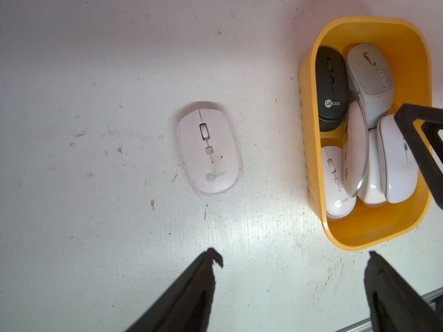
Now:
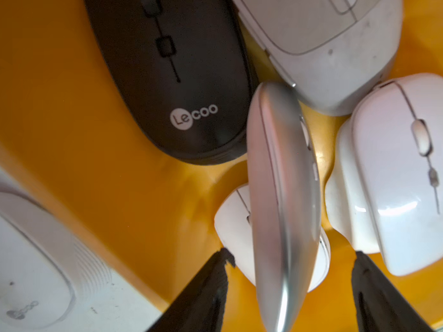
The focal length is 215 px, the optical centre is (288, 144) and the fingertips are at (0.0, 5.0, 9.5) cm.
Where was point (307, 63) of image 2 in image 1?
[370, 98]
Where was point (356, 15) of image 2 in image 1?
[386, 89]
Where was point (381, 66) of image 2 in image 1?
[387, 108]
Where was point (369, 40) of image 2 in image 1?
[387, 98]
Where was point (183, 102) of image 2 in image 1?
[331, 98]
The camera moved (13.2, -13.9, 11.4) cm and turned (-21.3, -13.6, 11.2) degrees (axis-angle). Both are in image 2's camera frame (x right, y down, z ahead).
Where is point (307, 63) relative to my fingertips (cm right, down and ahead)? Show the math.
In image 1: (370, 98)
Lens distortion: small
With the camera's turn undone = (370, 98) rotated by (21.3, 13.6, -11.2) degrees = (437, -41)
Parallax in x = 437 - 307 = 130 px
Pixels from centre = 437 - 288 = 149 px
Depth = (focal length * move right - pixels from centre * move ahead) / parallax = (215 * 13.2 - 149 * 11.4) / 130 = (2838 - 1698.6) / 130 = 1139.4 / 130 = 8.8 cm
Right of the camera: about 0.8 cm
Down from the camera: about -3.1 cm
From the fingertips = (right, down, depth) - fingertips = (0.8, -3.1, 8.8) - (0.0, 5.0, 9.5) = (0.8, -8.1, -0.7) cm
Would the fingertips close on that exact spot? no
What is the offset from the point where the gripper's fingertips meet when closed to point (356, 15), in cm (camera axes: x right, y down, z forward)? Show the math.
In image 1: (386, 89)
Lens distortion: small
With the camera's turn undone = (386, 89) rotated by (21.3, 13.6, -11.2) degrees = (463, -65)
Parallax in x = 463 - 356 = 107 px
Pixels from centre = 463 - 288 = 175 px
Depth = (focal length * move right - pixels from centre * move ahead) / parallax = (215 * 13.2 - 175 * 11.4) / 107 = (2838 - 1995) / 107 = 843 / 107 = 7.9 cm
Right of the camera: about 2.5 cm
Down from the camera: about -4.4 cm
From the fingertips = (right, down, depth) - fingertips = (2.5, -4.4, 7.9) - (0.0, 5.0, 9.5) = (2.5, -9.4, -1.6) cm
Would the fingertips close on that exact spot? no
